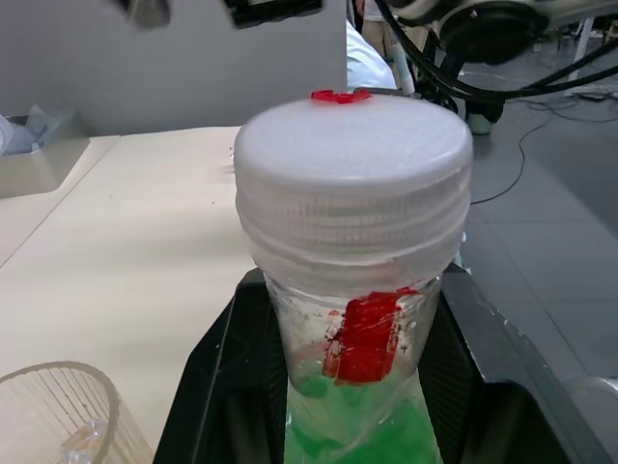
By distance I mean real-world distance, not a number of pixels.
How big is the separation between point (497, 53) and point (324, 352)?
26.5cm

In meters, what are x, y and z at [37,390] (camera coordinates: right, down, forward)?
(-0.109, 0.064, 0.151)

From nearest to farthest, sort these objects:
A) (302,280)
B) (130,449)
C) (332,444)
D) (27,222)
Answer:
1. (302,280)
2. (332,444)
3. (130,449)
4. (27,222)

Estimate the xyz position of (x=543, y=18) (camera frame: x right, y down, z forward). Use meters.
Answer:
(0.148, -0.134, 0.237)

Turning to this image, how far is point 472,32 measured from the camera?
0.24 meters

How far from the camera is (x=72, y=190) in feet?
1.55

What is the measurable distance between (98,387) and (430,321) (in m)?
0.14

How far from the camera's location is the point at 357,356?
6.2 centimetres

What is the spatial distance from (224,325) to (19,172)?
519 mm

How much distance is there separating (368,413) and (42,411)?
0.490ft

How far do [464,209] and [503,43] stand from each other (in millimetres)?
246

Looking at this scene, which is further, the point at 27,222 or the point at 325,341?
the point at 27,222

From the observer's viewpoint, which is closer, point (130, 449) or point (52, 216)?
point (130, 449)

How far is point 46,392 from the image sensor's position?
153mm

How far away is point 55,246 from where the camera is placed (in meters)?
0.38

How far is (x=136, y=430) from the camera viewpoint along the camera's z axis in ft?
0.48

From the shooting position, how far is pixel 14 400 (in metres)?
0.15

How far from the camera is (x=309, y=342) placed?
0.06 meters

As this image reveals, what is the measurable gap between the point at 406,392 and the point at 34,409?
156mm

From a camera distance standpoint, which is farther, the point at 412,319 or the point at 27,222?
the point at 27,222

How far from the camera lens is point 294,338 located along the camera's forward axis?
6.5 cm

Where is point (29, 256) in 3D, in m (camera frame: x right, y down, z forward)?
(-0.270, 0.024, 0.364)

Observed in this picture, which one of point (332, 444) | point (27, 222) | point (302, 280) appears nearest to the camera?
point (302, 280)
